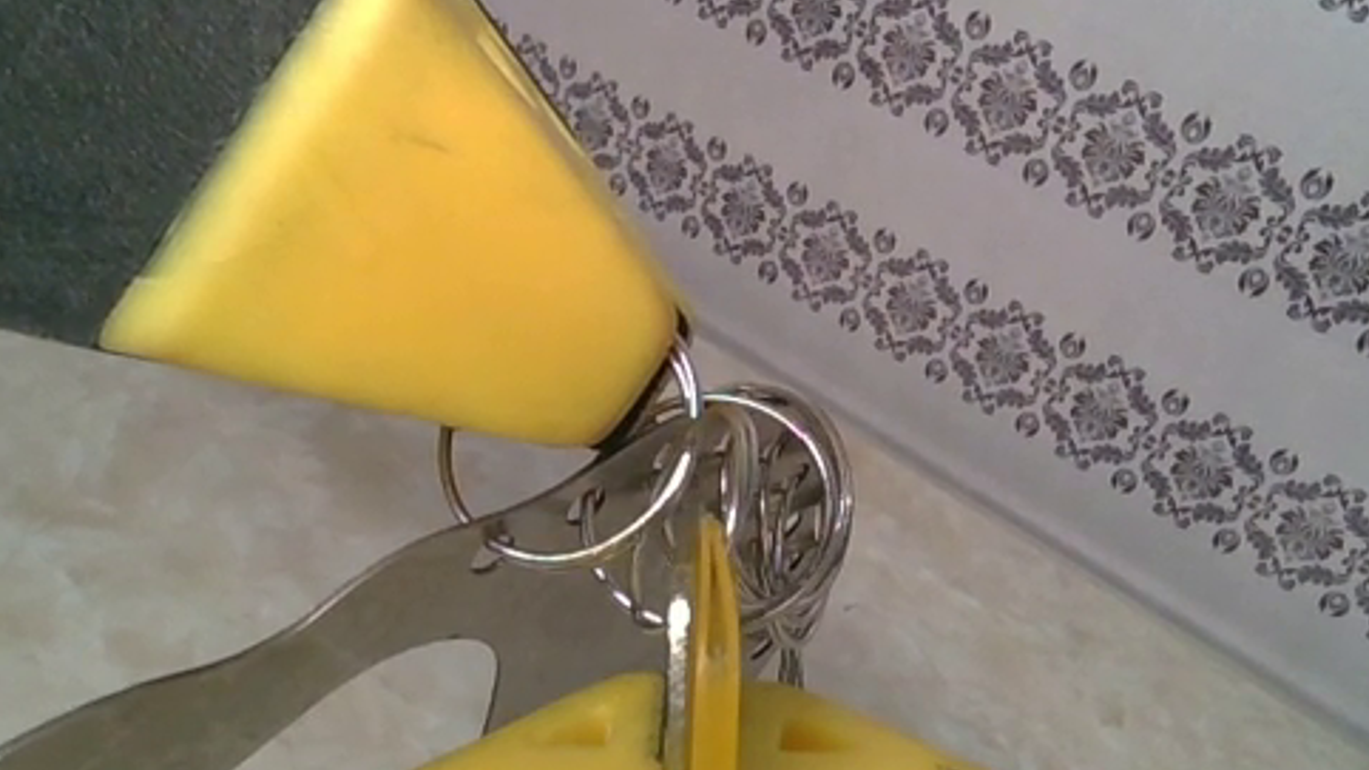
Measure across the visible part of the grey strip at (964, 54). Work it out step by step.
Real span ≈ 6.8 cm
Opposite edges: (927, 130), (986, 13)
Span in the image = √((986 - 927)² + (130 - 13)²) = 131 px
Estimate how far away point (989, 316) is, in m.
0.63
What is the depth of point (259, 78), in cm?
7.7
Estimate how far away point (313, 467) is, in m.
0.51
